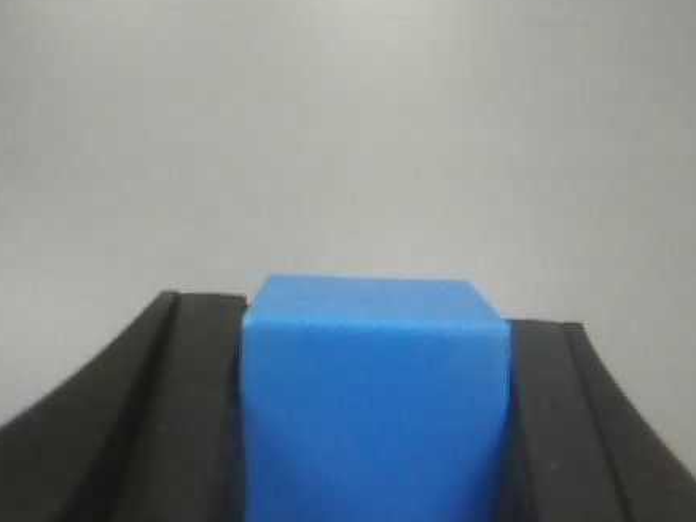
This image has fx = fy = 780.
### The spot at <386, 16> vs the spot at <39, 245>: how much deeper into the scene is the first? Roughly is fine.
roughly 0.4 meters

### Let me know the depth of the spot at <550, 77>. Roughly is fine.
roughly 1.7 meters

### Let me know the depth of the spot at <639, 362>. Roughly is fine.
roughly 1.3 meters

